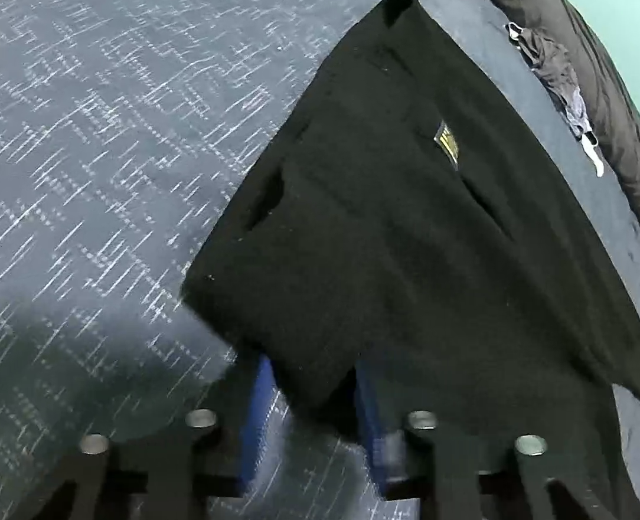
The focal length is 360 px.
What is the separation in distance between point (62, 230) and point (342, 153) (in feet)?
0.406

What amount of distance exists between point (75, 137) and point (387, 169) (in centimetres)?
14.2

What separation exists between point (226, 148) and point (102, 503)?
0.130m

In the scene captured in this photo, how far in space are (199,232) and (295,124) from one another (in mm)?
73

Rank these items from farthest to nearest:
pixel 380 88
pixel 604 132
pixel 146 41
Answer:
1. pixel 604 132
2. pixel 380 88
3. pixel 146 41

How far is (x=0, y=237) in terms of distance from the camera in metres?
0.080

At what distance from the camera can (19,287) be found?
0.265ft

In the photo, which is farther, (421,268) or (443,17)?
(443,17)

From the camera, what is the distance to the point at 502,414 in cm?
19.2

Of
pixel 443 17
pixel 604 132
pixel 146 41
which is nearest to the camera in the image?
pixel 146 41

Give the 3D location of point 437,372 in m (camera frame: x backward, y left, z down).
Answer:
(-0.170, -0.058, 0.056)

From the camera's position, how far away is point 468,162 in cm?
23.8

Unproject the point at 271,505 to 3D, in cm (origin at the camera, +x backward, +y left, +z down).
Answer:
(-10.3, 1.6, 8.3)

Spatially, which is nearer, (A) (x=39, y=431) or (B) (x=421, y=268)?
(A) (x=39, y=431)

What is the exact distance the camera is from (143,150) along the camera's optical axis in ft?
0.389

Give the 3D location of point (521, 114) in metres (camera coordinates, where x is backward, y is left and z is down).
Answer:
(-0.404, -0.267, -0.190)

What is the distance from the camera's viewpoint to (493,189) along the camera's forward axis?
24.4cm

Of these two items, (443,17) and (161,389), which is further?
(443,17)

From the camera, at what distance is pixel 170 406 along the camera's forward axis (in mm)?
97

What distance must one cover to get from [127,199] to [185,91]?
5.9 cm

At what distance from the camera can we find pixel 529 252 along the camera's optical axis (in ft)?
0.813

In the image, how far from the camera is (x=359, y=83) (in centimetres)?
19.6

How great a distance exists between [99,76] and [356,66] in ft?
0.483
